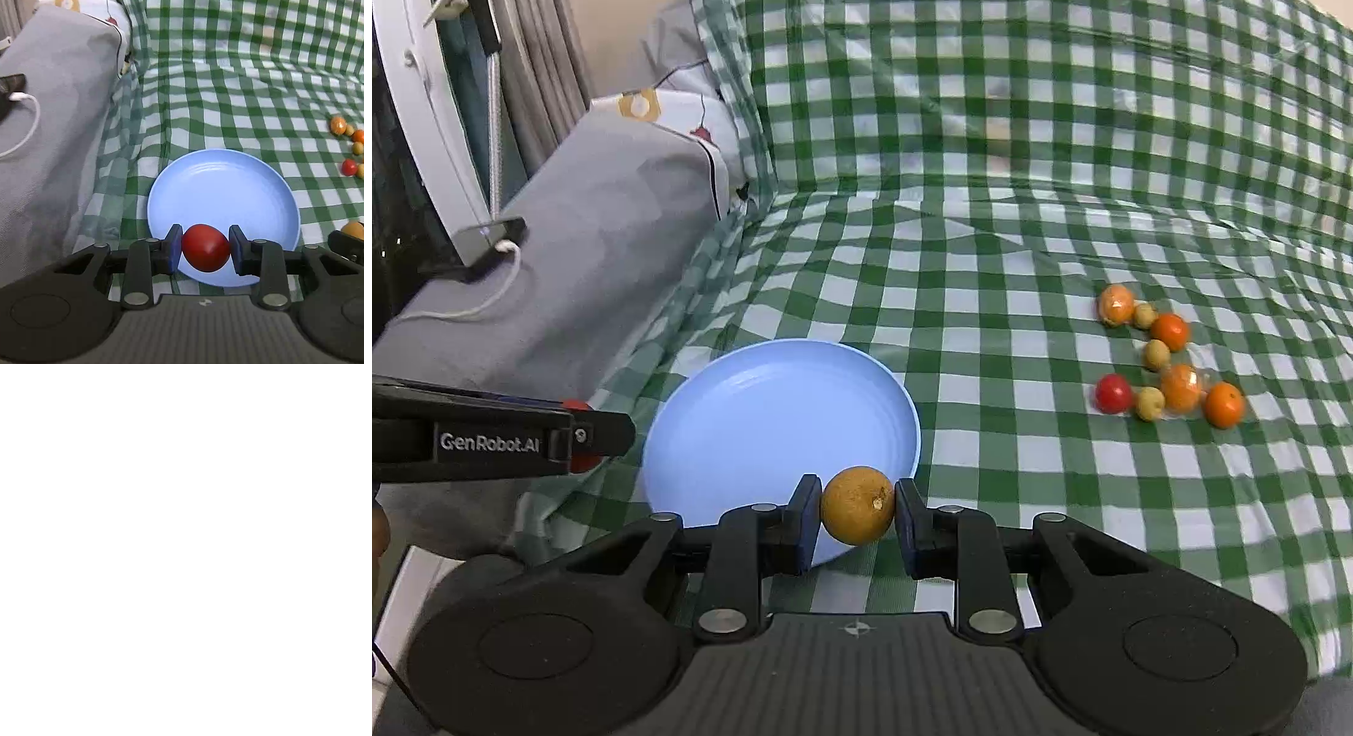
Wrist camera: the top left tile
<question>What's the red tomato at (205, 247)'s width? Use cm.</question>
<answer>About 3.0 cm across.</answer>
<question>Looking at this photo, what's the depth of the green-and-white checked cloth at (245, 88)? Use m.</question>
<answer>The camera is 0.492 m from the green-and-white checked cloth at (245, 88).</answer>
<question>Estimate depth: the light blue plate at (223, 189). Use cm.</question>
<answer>Around 33.3 cm.</answer>
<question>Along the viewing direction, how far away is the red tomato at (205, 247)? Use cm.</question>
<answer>Around 13.1 cm.</answer>
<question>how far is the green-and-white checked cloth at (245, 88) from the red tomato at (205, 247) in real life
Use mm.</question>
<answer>Around 436 mm.</answer>
